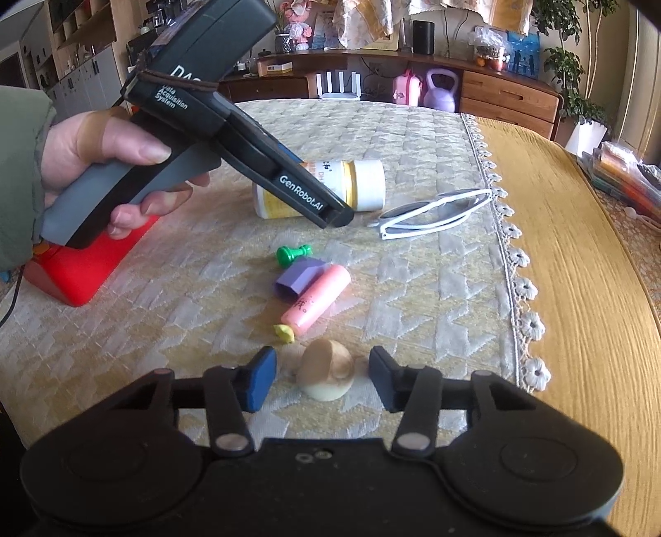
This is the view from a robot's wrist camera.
Straight-line distance, the pink tube at (322, 293) to the beige knob at (324, 377): 6 cm.
Going straight from the green pawn at (285, 254) to the red box at (72, 274) covers 18 cm.
The width of the beige knob at (324, 377) is 3 cm.
